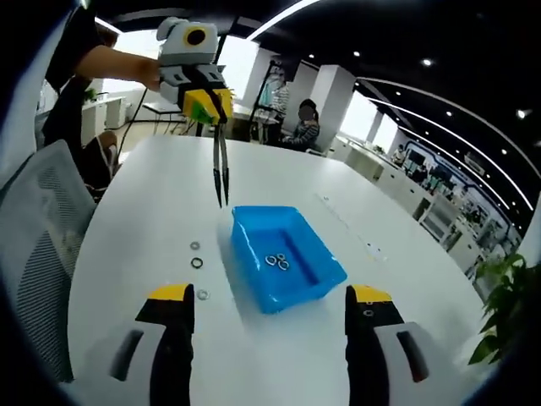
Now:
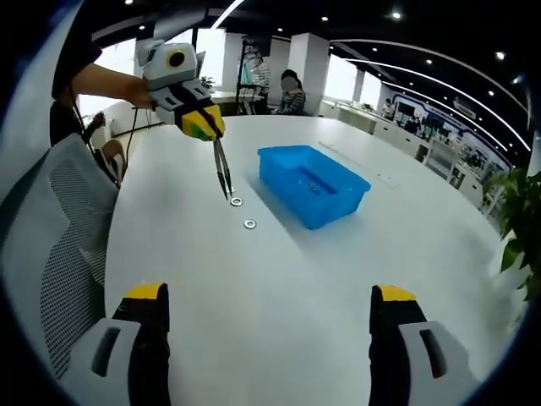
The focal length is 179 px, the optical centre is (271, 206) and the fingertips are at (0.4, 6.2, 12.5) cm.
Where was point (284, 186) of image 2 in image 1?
[249, 259]
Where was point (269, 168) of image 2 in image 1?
[239, 233]
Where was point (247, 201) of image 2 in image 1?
[207, 265]
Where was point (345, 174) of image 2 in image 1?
[323, 254]
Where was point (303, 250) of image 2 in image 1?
[252, 341]
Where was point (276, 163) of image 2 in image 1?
[247, 231]
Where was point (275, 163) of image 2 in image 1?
[246, 231]
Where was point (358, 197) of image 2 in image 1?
[330, 286]
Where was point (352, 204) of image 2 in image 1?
[319, 293]
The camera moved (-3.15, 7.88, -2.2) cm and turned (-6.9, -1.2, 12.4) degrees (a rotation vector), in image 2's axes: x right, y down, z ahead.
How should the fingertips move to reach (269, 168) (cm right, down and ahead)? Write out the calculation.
Same point in image 1: (239, 233)
Lens distortion: small
With the camera's turn undone = (239, 233) rotated by (6.9, 1.2, -12.4) degrees = (247, 217)
Parallax in y = 217 − 168 = 49 px
Pixels from centre = 217 − 206 = 11 px
Depth = (focal length × move down − pixels from centre × move ahead) / parallax = (179 × 7.88 − 11 × (-2.2)) / 49 = (1410.52 − (-24.2)) / 49 = 1434.72 / 49 = 29.3 cm
Right of the camera = (x − centre x) × depth / focal length = (269 − 271) × 29.3 / 179 = -0.3 cm
Down from the camera = (y − centre y) × depth / focal length = (168 − 206) × 29.3 / 179 = -6.2 cm
From the fingertips = (right, down, depth) − fingertips = (-0.3, -6.2, 29.3) − (0.4, 6.2, 12.5) = (-0.7, -12.4, 16.8) cm
Between the fingers? no
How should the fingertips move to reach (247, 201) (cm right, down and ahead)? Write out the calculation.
Same point in image 1: (207, 265)
Lens distortion: too large to triangulate
Depth ≈ 26.9 cm
Right of the camera = (x − centre x) × depth / focal length = (247 − 271) × 26.9 / 179 = -3.6 cm
Down from the camera = (y − centre y) × depth / focal length = (201 − 206) × 26.9 / 179 = -0.8 cm
From the fingertips = (right, down, depth) − fingertips = (-3.6, -0.8, 26.9) − (0.4, 6.2, 12.5) = (-4.0, -7.0, 14.4) cm
Between the fingers? no
